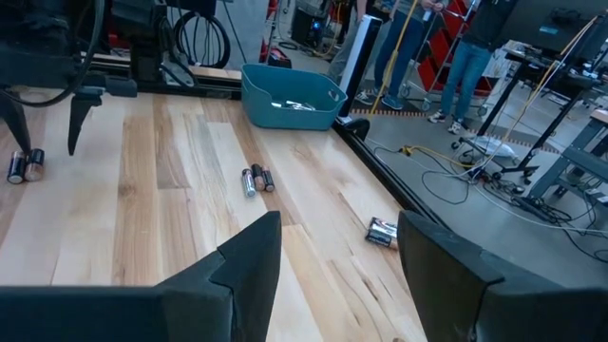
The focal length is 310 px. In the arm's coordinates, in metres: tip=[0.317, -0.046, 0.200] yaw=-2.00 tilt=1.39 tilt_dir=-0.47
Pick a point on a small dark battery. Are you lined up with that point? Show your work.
Small dark battery: pixel (17, 161)
Where the gripper would land if lowered straight down: below the image
Offset right in the image ≈ -0.310 m
Offset up in the image ≈ 0.216 m
Image right, in the arm's axes = (cos(yaw), sin(yaw)) = (cos(-2.00), sin(-2.00)) = (-0.416, -0.909)
Image up, in the arm's axes = (-sin(yaw), cos(yaw)) = (0.909, -0.416)
Move = offset right · image right + offset up · image up = -0.310 · (-0.416, -0.909) + 0.216 · (0.909, -0.416) = (0.325, 0.192) m
New position = tip + move = (0.317, -0.046) + (0.325, 0.192) = (0.642, 0.146) m
Length of the move = √(0.325² + 0.192²) = 0.377 m
Lined up (within 0.02 m)? 0.377 ≥ 0.02, so no
